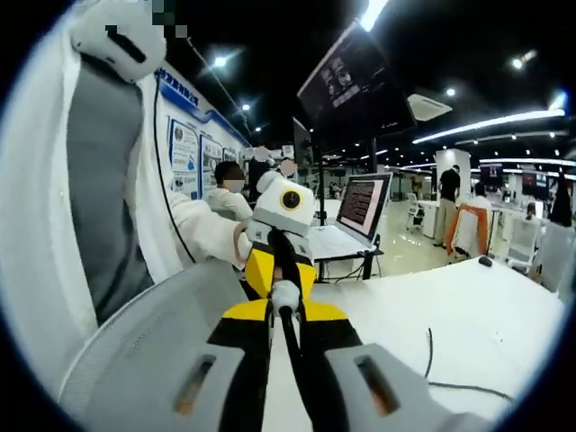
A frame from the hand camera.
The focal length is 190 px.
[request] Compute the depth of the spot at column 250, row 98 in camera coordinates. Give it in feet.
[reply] approx. 10.3 feet
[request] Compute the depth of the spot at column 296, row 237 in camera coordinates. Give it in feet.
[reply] approx. 0.8 feet
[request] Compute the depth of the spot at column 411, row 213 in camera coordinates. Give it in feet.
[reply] approx. 12.5 feet
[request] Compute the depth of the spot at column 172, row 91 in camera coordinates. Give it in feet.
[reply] approx. 5.2 feet
